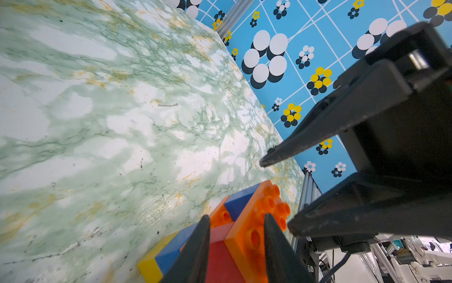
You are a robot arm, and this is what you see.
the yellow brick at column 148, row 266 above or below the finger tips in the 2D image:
below
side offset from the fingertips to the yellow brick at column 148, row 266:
0.08 m to the left
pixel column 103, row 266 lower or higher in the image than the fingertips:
lower
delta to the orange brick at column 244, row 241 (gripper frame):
0.01 m to the right, then 0.00 m down, then 0.01 m back
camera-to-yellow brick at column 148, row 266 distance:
0.14 m
